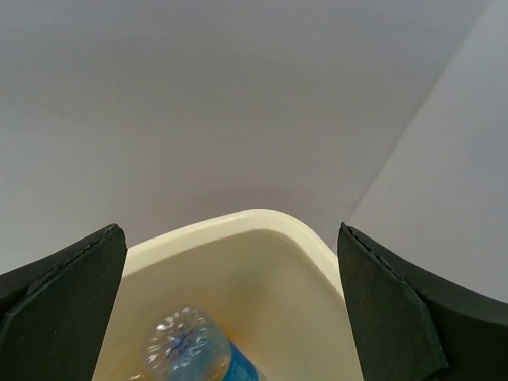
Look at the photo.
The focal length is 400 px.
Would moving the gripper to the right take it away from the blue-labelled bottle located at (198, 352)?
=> yes
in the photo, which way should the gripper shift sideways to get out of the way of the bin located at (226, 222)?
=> right
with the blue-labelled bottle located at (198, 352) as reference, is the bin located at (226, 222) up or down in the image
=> up
